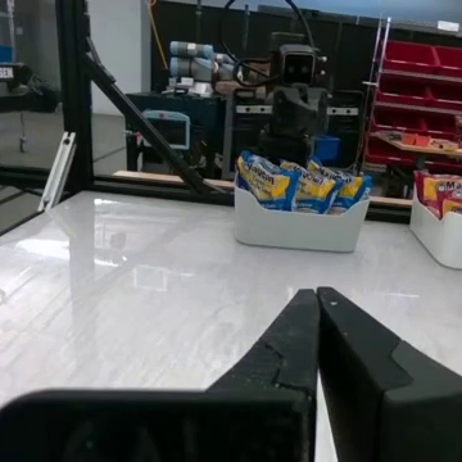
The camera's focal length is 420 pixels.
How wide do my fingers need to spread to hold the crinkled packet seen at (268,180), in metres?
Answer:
I'd put it at 0.053 metres.
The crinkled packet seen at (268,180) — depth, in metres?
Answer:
It's 0.562 metres away.
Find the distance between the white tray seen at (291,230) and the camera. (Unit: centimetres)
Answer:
58.1 centimetres or so.
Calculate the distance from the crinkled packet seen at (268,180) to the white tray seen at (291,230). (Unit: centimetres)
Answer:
I get 7.7 centimetres.
